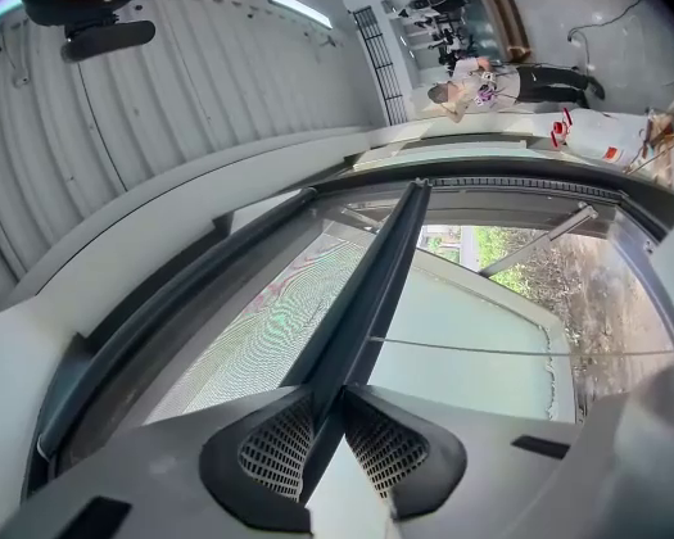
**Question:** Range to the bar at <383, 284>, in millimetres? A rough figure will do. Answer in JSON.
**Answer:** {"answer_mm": 151}

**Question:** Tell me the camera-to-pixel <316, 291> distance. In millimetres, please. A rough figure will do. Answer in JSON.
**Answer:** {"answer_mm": 425}

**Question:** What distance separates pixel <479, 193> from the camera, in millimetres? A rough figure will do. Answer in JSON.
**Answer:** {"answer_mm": 354}

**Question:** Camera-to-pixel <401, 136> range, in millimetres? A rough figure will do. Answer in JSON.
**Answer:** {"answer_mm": 2413}

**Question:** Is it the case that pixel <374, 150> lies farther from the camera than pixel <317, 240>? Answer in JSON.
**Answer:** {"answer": true}

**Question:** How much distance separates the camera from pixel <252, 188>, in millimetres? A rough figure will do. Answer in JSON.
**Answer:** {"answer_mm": 1186}

